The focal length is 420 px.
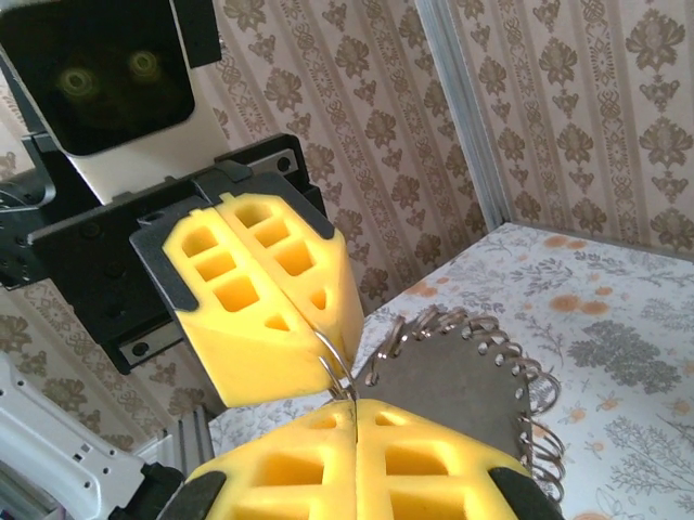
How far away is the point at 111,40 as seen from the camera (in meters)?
0.11

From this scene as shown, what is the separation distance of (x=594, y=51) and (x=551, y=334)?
1.314 ft

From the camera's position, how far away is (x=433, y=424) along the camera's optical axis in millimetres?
78

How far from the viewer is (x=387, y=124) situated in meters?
0.81

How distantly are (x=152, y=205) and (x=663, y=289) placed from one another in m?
0.65

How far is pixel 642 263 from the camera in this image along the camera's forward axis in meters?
0.62

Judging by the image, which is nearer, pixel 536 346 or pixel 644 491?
pixel 644 491

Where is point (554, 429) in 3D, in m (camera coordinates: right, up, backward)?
(0.224, -0.186, -0.459)

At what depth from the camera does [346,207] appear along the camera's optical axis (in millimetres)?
814

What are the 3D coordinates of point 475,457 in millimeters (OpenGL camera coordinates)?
(20, -31, -66)

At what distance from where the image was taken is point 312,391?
0.347ft

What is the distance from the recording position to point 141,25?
4.58 inches

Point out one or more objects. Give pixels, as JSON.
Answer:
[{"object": "keyring", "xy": [334, 367]}]

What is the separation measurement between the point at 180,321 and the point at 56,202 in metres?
0.16

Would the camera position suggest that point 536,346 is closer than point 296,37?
Yes

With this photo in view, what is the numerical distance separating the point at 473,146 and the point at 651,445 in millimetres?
629

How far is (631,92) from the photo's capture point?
0.57 metres
